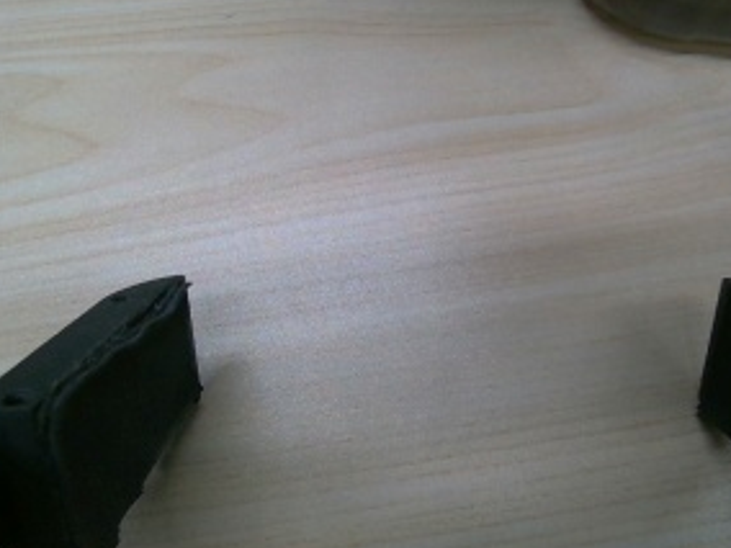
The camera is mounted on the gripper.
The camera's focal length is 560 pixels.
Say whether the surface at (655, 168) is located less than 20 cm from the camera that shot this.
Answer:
yes
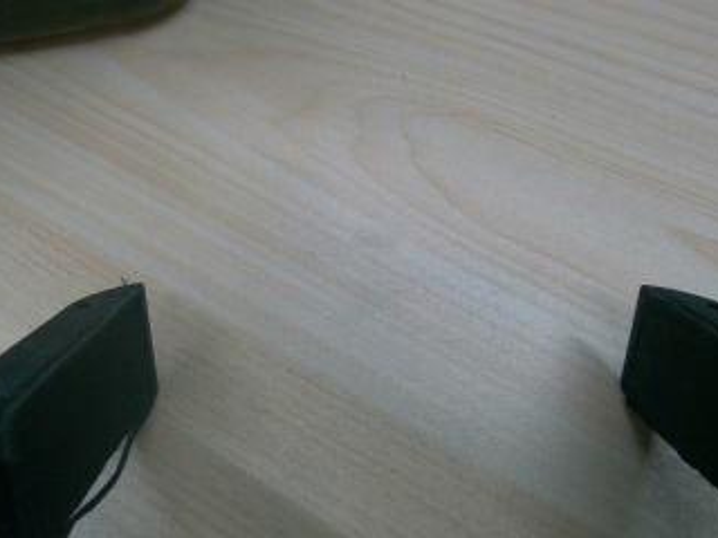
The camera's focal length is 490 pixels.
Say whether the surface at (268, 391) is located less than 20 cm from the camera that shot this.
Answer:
yes
